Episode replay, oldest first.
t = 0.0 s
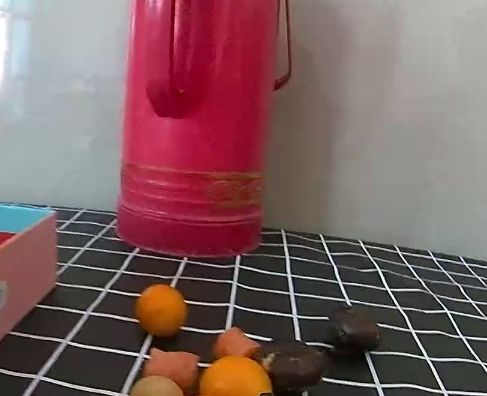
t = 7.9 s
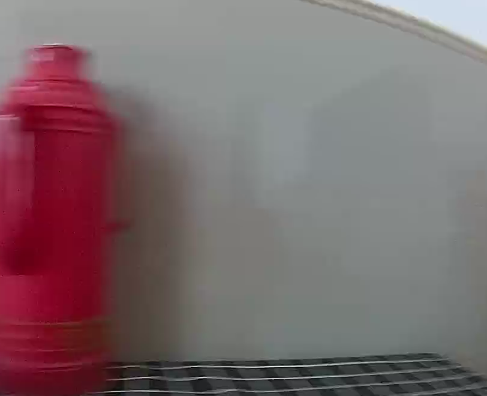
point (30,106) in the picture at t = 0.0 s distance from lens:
52.1 cm.
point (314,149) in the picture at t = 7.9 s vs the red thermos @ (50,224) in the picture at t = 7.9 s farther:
Point (314,149) in the picture at t = 7.9 s.
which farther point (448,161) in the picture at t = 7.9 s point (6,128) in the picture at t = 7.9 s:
Point (448,161) in the picture at t = 7.9 s.
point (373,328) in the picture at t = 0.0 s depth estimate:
26.2 cm.
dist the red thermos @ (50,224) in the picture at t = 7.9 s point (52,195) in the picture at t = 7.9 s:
2.7 cm.
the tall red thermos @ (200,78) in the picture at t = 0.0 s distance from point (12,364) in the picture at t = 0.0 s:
26.4 cm.
